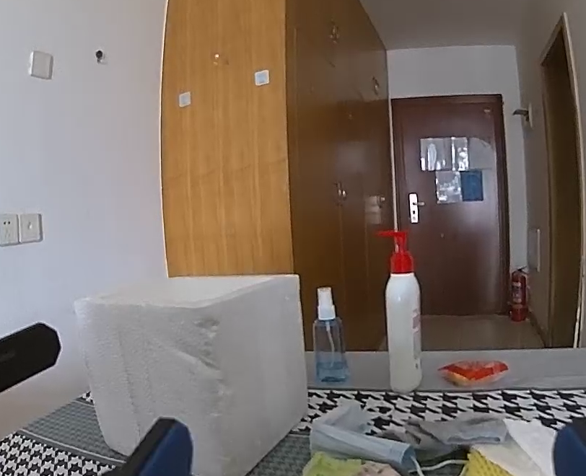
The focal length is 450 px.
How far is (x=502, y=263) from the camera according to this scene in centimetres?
365.8

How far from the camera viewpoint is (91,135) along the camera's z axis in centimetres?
146.7

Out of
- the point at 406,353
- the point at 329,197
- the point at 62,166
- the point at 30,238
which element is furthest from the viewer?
the point at 329,197

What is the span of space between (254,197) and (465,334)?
2274mm

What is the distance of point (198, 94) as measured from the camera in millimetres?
1773

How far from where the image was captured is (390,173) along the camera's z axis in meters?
3.933

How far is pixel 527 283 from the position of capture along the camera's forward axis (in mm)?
3437

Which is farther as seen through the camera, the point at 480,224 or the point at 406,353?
the point at 480,224

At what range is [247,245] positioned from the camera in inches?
68.03

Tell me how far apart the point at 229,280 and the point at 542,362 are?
0.446 meters

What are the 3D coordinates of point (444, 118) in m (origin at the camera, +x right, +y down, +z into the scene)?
(1.337, -1.124, 3.789)

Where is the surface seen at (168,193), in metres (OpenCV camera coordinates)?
(-0.537, -0.197, 1.851)

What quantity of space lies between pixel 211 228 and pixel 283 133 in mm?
474

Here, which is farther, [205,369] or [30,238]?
[30,238]

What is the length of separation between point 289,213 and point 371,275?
1445 millimetres

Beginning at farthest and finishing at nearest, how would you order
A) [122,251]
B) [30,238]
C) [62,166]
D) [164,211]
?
[164,211], [122,251], [62,166], [30,238]

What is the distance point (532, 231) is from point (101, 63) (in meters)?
3.310

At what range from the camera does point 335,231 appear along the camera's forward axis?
7.223ft

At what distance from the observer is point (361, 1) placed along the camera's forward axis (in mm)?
2927

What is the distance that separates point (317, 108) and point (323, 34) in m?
0.439

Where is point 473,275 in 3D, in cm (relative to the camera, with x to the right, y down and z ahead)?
(162.4, 31.7, 375.1)

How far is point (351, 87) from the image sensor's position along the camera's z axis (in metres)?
2.610

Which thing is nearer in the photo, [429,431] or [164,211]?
[429,431]
